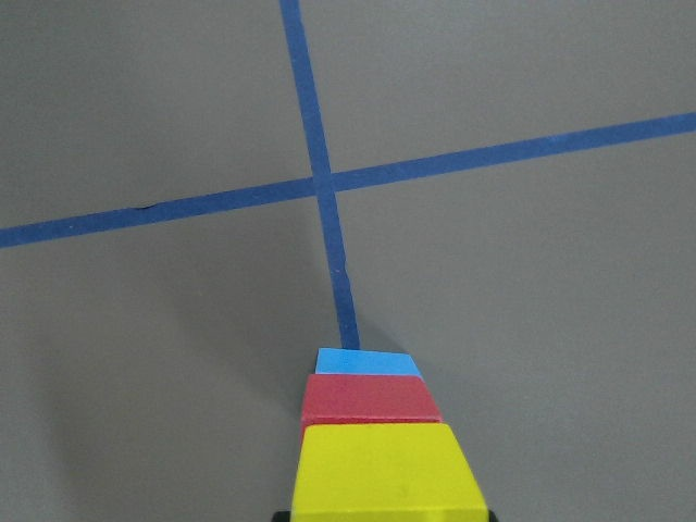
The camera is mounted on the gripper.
<question>The surface at (510, 278) is how far from the camera? In mm, please.</question>
<answer>275 mm</answer>
<question>What's the straight distance from the surface at (661, 500) over to the surface at (601, 50)? In mm, please.</question>
<answer>252 mm</answer>
<question>For this image, determine the depth of the surface at (691, 95). In mm, please.</question>
<answer>266 mm</answer>
<question>I'd like the distance from the camera to the surface at (601, 50). In mm, please.</question>
<answer>264 mm</answer>
<question>the depth at the surface at (123, 365)? In mm, please.</question>
<answer>279 mm</answer>
<question>Tell me the distance between the camera and the surface at (56, 413). In mm, please.</question>
<answer>281 mm</answer>
<question>Let me know the depth of the surface at (661, 500). In mm, please.</question>
<answer>286 mm</answer>
<question>The surface at (510, 278) from the surface at (566, 487), distance? In mm, please.</question>
<answer>124 mm</answer>
